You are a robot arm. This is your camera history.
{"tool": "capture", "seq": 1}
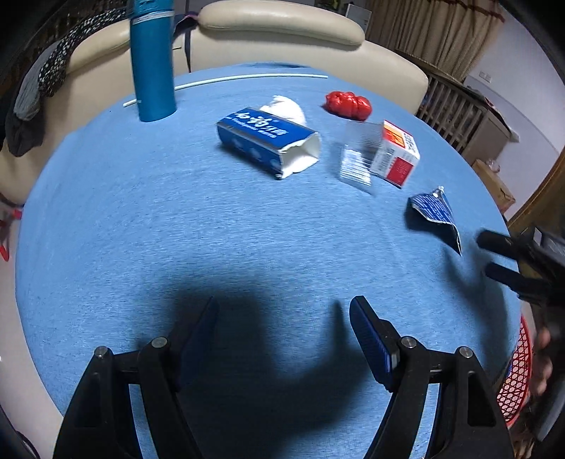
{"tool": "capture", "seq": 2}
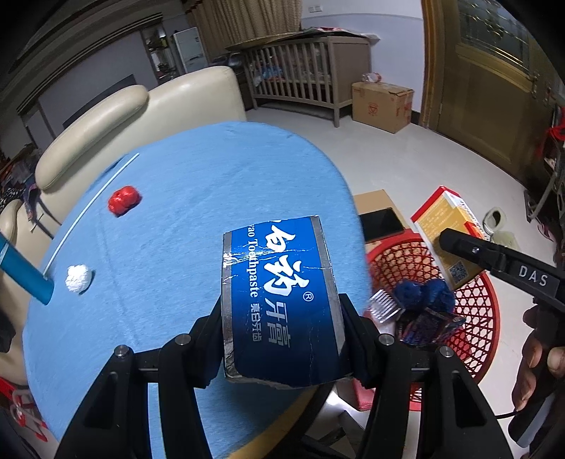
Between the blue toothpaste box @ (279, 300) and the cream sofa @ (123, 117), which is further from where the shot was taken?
the cream sofa

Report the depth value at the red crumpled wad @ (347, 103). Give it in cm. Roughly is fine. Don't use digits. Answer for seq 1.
twenty-nine centimetres

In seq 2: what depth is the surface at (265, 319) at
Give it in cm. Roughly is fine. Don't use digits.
nine centimetres

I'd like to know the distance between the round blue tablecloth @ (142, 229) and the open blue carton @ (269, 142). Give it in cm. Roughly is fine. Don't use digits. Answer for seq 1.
twelve centimetres

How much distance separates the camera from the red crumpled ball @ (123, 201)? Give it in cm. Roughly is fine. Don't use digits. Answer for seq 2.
thirty-three centimetres

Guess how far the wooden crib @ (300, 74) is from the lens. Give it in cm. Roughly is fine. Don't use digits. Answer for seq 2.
one hundred fifty centimetres

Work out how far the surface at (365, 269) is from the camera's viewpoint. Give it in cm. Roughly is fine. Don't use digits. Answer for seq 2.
twenty-one centimetres

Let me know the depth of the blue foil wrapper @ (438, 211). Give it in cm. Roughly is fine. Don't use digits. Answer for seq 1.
seventeen centimetres

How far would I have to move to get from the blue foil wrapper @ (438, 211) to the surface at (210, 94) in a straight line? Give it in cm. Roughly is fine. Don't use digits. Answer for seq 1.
thirty-nine centimetres

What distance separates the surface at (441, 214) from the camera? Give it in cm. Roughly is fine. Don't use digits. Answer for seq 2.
fifteen centimetres

